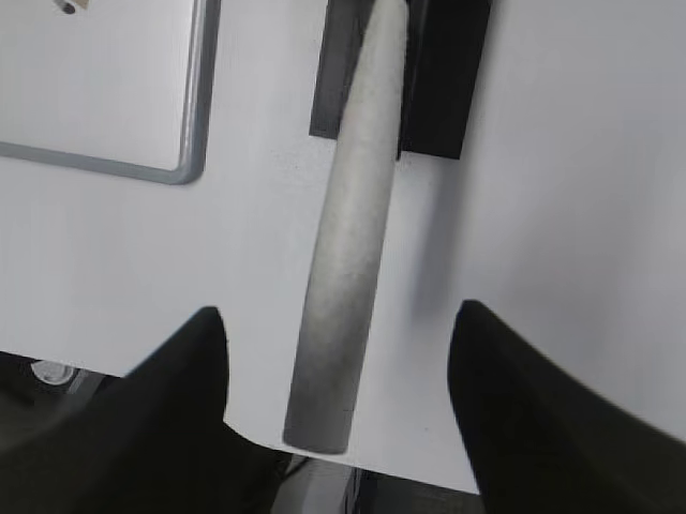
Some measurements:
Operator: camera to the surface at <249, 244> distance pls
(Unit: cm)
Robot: 29.0
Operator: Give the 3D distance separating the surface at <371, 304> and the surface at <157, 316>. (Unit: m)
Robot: 0.198
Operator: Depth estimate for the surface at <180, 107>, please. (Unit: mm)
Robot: 274
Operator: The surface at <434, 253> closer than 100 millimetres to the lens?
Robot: no
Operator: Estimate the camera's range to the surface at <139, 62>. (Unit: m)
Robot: 0.272
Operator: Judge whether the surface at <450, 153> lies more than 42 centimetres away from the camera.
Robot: no
